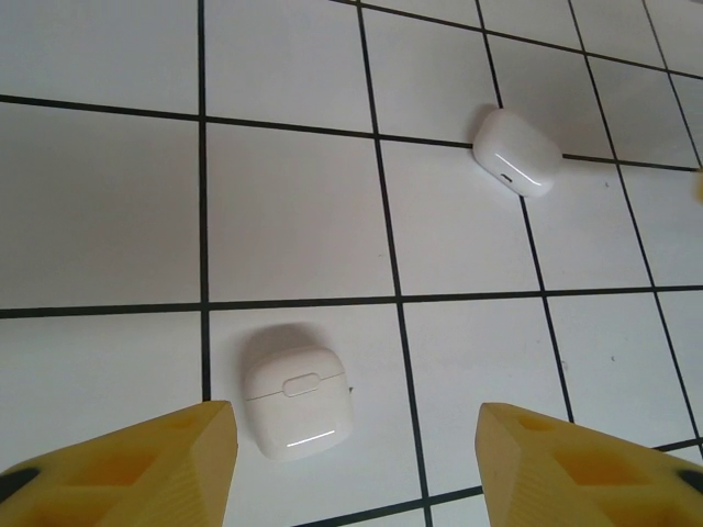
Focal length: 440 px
I want to know how far the surface at x=330, y=302 is from the camera. (in centimetres) Answer: 22.2
Of the surface at x=618, y=434 and the surface at x=120, y=473, which sits deeper in the scene? Answer: surface at x=618, y=434
How far is the surface at x=305, y=344 from where the picture was taken (centimetres)? Answer: 21.1
